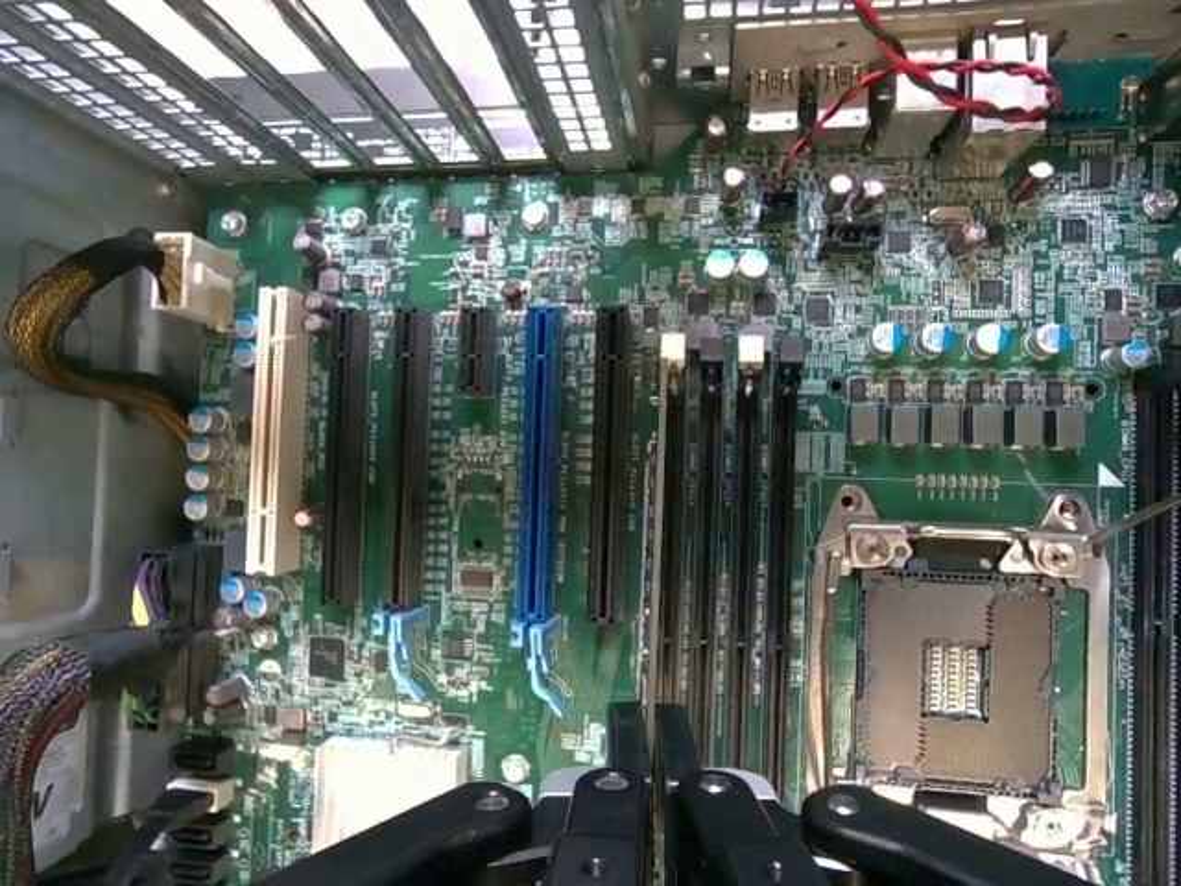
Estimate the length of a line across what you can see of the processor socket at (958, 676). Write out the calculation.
Real size ≈ 8.0 cm
Endpoints: (808, 673), (1116, 680)
Apparent size = √((1116 − 808)² + (680 − 673)²) = 308 px
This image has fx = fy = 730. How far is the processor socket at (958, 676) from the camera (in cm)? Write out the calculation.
Distance from the camera = focal length × real size / apparent size = 730 × 8.0 / 308 = 19.0 cm
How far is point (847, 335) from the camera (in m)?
0.20
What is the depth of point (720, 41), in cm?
18.2
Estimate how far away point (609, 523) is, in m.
0.21
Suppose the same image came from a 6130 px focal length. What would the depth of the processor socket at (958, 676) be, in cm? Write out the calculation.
Distance from the camera = focal length × real size / apparent size = 6130 × 8.0 / 308 = 159.2 cm
